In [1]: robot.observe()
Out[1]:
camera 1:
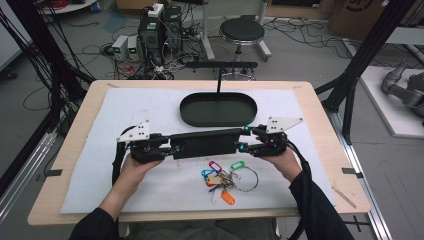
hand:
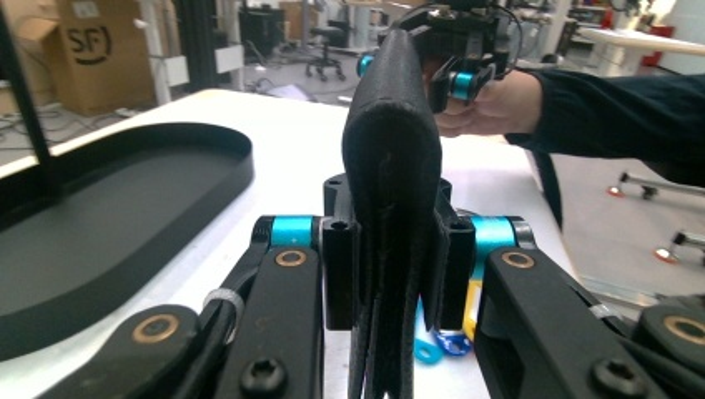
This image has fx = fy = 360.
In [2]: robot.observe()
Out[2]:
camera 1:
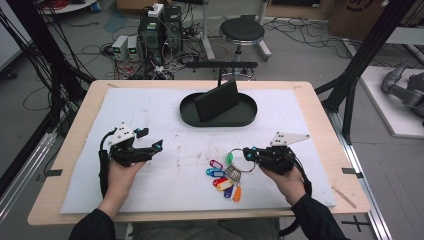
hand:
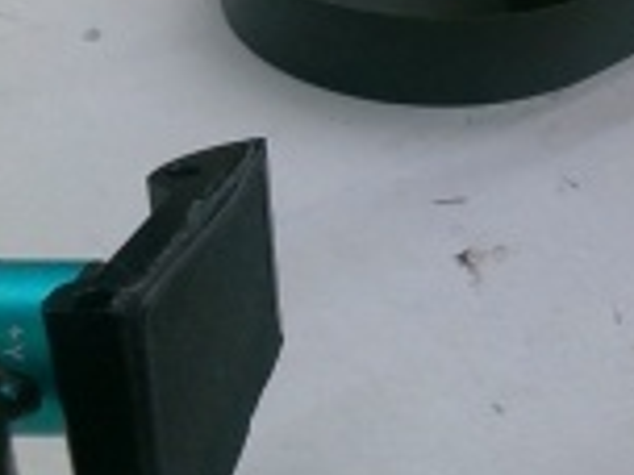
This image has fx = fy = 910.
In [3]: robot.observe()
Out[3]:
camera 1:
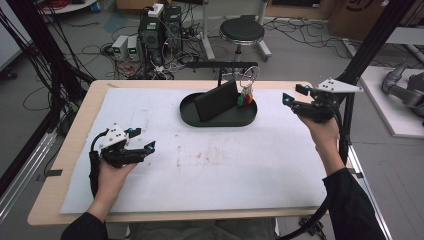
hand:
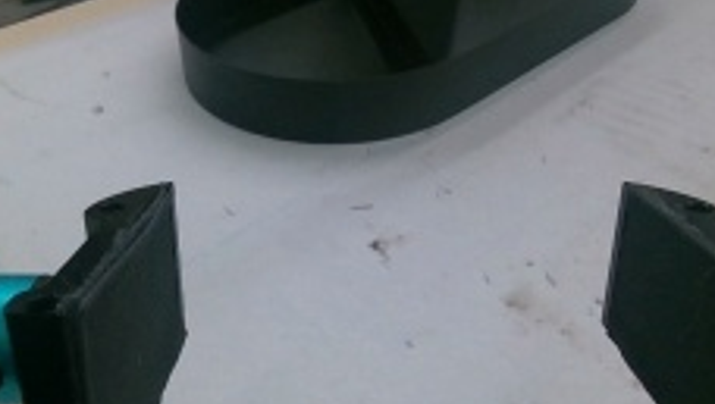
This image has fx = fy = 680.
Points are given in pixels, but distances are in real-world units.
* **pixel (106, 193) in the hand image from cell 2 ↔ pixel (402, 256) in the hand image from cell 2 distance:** 81 mm
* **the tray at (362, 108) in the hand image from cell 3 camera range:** 277 mm
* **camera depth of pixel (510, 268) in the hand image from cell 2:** 217 mm
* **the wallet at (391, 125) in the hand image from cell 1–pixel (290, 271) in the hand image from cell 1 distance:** 34 mm
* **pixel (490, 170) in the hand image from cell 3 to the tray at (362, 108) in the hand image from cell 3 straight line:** 57 mm
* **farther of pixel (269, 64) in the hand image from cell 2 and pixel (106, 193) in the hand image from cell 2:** Pixel (269, 64) in the hand image from cell 2
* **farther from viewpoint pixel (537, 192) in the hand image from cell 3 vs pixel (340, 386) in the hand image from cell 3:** Pixel (537, 192) in the hand image from cell 3
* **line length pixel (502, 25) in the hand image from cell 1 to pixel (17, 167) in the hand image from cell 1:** 506 mm
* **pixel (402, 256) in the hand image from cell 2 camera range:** 223 mm
